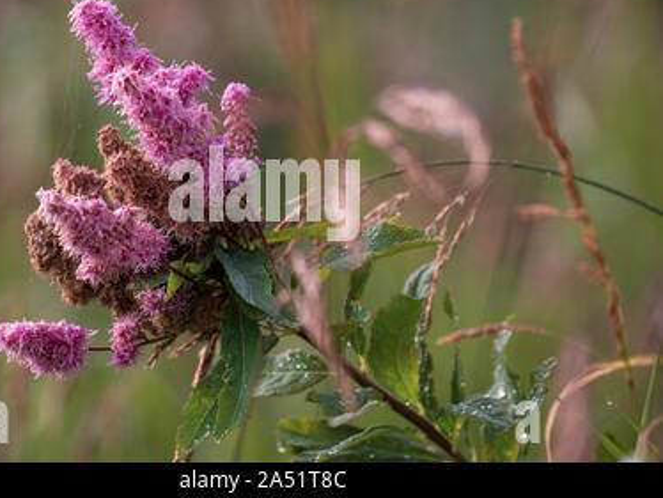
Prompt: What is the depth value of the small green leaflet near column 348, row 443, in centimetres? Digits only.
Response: 58.2

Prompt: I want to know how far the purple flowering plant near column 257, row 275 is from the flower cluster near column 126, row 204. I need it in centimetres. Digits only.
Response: 5.1

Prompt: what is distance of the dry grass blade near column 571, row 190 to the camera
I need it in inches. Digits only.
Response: 23.5

